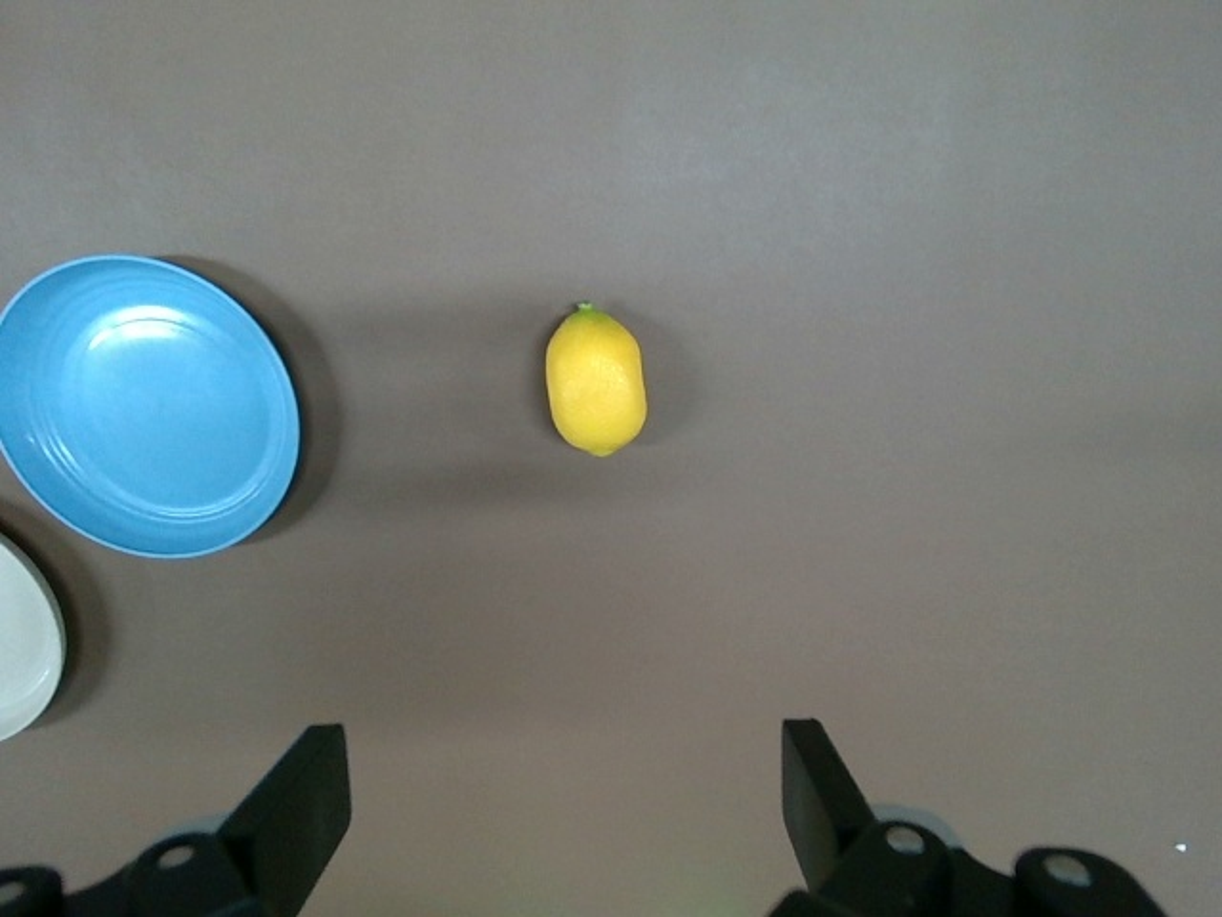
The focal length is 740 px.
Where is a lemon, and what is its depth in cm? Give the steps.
Pixel: (596, 377)
Endpoints: (585, 302), (604, 456)
Size in pixels = √((604 - 585)² + (456 - 302)²) = 155 px
Real size ≈ 9.4 cm
Depth = focal length × real size / size in pixels = 740 × 9.4 / 155 = 44.9 cm
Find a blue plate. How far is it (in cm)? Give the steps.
Pixel: (149, 425)
Endpoints: (149, 258), (149, 554)
Size in pixels = 554 - 258 = 296 px
Real size ≈ 19.6 cm
Depth = focal length × real size / size in pixels = 740 × 19.6 / 296 = 49.0 cm
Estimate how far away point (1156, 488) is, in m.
0.503
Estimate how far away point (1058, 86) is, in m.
0.432
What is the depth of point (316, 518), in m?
0.512
